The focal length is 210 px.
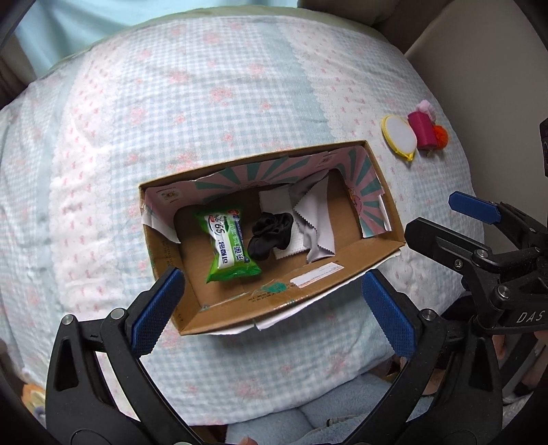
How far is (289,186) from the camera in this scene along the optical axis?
1.103ft

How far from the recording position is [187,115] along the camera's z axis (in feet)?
1.102

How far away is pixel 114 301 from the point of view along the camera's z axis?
0.246 metres

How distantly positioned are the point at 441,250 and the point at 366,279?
0.043 metres

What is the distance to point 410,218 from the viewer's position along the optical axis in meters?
0.390

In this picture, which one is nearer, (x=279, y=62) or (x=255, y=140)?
(x=255, y=140)

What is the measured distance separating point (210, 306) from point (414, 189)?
0.477 metres

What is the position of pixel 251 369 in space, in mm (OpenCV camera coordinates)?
(-37, 260, 269)

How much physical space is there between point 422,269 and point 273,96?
19.19 inches

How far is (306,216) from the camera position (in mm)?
315

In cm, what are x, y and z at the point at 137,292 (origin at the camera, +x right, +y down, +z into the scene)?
(-21.5, 12.9, 26.1)

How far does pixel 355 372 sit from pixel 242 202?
38.7 cm

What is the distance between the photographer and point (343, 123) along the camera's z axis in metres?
0.404

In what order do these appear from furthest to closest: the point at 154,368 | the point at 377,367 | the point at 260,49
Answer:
the point at 260,49
the point at 377,367
the point at 154,368

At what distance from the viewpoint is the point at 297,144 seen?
1.217 feet

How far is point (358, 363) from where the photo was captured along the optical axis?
300mm

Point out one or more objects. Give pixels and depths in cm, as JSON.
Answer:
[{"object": "white folded cloth", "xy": [274, 205], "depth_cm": 32.6}, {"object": "green wet-wipe pack", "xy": [229, 246], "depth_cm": 26.0}, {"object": "open cardboard box", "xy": [291, 301], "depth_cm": 21.2}, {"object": "grey zigzag-edged cloth", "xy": [315, 226], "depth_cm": 31.1}, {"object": "magenta block", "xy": [423, 128], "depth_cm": 41.1}, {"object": "black scrunchie", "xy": [271, 234], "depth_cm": 27.7}]

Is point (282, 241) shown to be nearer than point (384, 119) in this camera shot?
Yes
